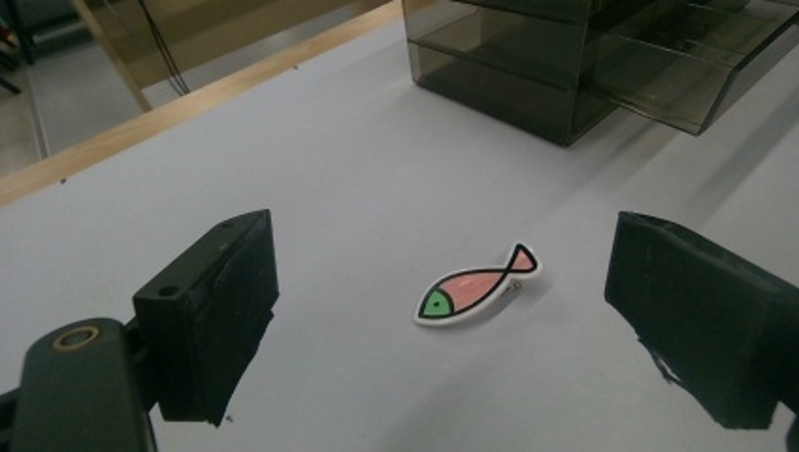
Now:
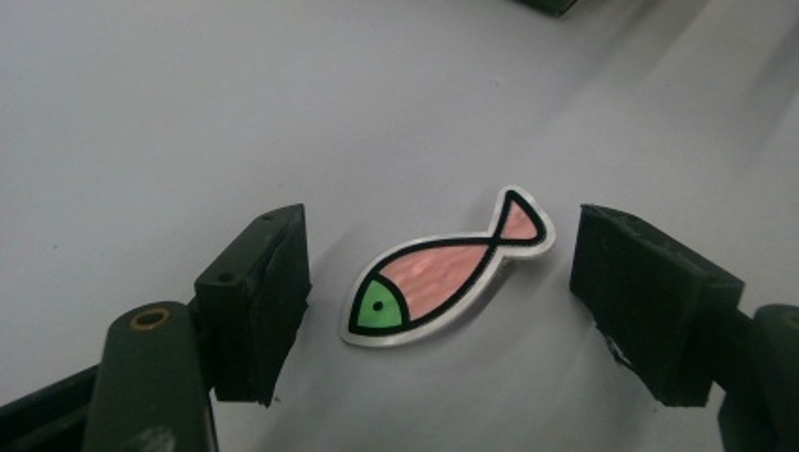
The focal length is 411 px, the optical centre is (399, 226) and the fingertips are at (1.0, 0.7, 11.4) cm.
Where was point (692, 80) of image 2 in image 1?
[655, 188]
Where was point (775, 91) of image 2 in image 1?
[713, 196]
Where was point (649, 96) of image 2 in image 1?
[623, 197]
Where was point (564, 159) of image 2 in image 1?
[560, 232]
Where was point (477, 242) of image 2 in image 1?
[497, 271]
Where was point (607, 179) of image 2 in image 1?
[587, 246]
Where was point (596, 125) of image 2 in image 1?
[584, 213]
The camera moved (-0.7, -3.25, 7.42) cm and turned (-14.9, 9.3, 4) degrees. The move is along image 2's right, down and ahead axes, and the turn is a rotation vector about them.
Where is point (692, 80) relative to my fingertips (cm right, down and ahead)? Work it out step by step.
Match in image 1: (655, 188)
Lens distortion: small
Without the rotation = (655, 188) rotated by (14.9, -9.3, -4) degrees = (576, 67)
Disparity in x = 576 − 692 = -116 px
Pixels from centre = 576 − 399 = 177 px
Depth = (focal length × move right − pixels from centre × move ahead) / disparity = (411 × (-0.7) − 177 × 7.42) / (-116) = (-287.7 − 1313.34) / (-116) = -1601.04 / (-116) = 13.8 cm
Right of the camera ≈ 10.0 cm
Down from the camera ≈ -5.0 cm
From the fingertips = (right, down, depth) − fingertips = (10.0, -5.0, 13.8) − (1.0, 0.7, 11.4) = (9.0, -5.7, 2.4) cm
Would closing now pinch that exact spot? no
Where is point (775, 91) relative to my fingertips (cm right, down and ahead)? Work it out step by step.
Match in image 1: (713, 196)
Lens distortion: small
Without the rotation = (713, 196) rotated by (14.9, -9.3, -4) degrees = (626, 74)
Disparity in x = 626 − 775 = -149 px
Pixels from centre = 626 − 399 = 227 px
Depth = (focal length × move right − pixels from centre × move ahead) / disparity = (411 × (-0.7) − 227 × 7.42) / (-149) = (-287.7 − 1684.34) / (-149) = -1972.04 / (-149) = 13.2 cm
Right of the camera = (x − centre x) × depth / focal length = (775 − 399) × 13.2 / 411 = 12.1 cm
Down from the camera = (y − centre y) × depth / focal length = (91 − 226) × 13.2 / 411 = -4.3 cm
From the fingertips = (right, down, depth) − fingertips = (12.1, -4.3, 13.2) − (1.0, 0.7, 11.4) = (11.1, -5.0, 1.8) cm
Would closing now pinch that exact spot? no
